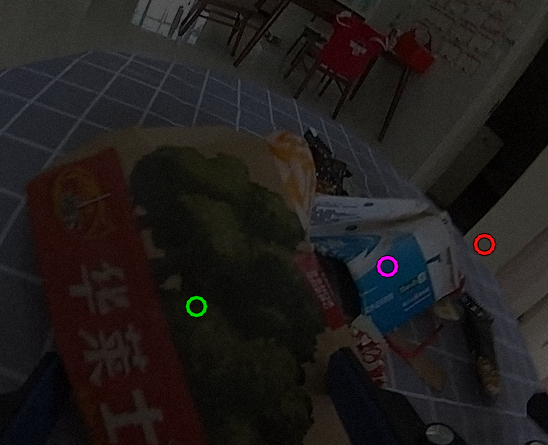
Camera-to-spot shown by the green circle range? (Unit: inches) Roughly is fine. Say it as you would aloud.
Four inches
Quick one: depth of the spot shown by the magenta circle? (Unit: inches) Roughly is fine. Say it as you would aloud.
Eight inches
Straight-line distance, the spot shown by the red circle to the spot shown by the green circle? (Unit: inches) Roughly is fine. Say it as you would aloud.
Seventy-eight inches
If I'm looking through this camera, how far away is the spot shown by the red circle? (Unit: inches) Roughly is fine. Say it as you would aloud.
Sixty-nine inches
